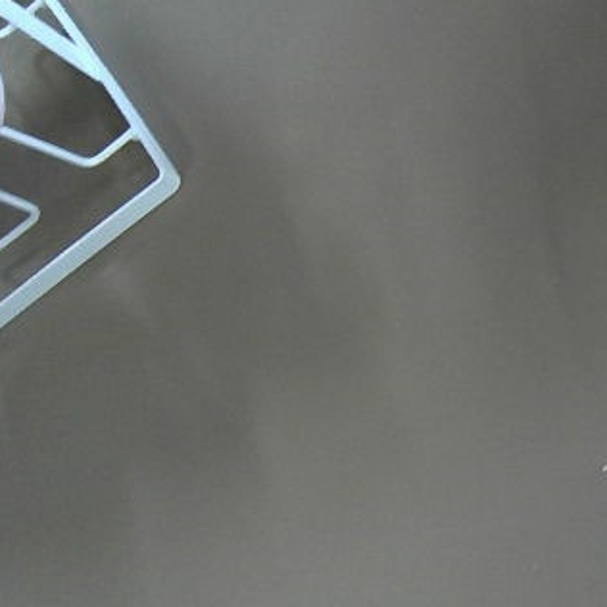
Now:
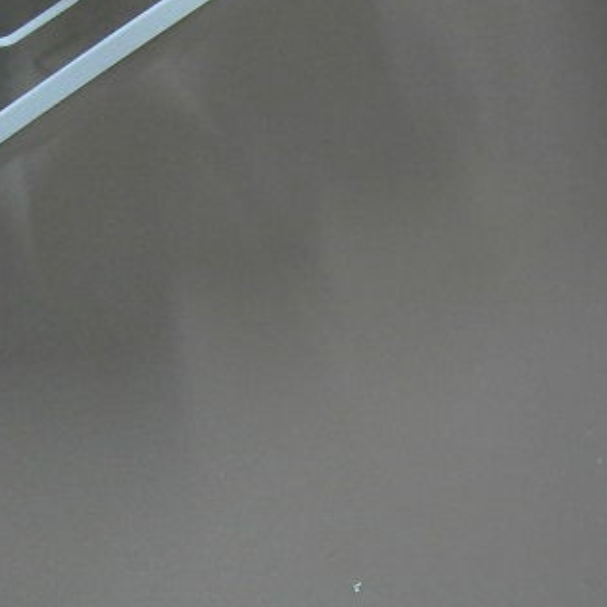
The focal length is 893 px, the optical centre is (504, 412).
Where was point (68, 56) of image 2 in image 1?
[31, 268]
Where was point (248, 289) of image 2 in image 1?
[192, 469]
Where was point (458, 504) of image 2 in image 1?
out of view
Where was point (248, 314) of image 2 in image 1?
[193, 492]
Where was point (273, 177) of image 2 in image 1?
[210, 368]
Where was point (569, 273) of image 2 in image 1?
[474, 447]
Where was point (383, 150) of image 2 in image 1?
[304, 340]
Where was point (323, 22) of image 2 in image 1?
[248, 226]
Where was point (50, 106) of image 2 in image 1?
[19, 312]
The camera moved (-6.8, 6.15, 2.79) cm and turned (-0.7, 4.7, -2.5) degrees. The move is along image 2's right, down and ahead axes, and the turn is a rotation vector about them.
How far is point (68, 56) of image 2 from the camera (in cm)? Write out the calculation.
In image 1: (31, 268)
Lens distortion: small
Without the rotation = (31, 268) rotated by (0.7, -4.7, 2.5) degrees = (-61, 226)
Disparity in y = 226 - 56 = 170 px
Pixels from centre = 226 - 412 = -186 px
Depth = (focal length * move down - pixels from centre * move ahead) / disparity = (893 * 6.15 - (-186) * 2.79) / 170 = (5491.95 - (-518.94)) / 170 = 6010.89 / 170 = 35.4 cm
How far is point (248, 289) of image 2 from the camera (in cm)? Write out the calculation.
In image 1: (192, 469)
Lens distortion: small
Without the rotation = (192, 469) rotated by (0.7, -4.7, 2.5) degrees = (105, 444)
Disparity in y = 444 - 289 = 155 px
Pixels from centre = 444 - 412 = 32 px
Depth = (focal length * move down - pixels from centre * move ahead) / disparity = (893 * 6.15 - 32 * 2.79) / 155 = (5491.95 - 89.28) / 155 = 5402.67 / 155 = 34.9 cm
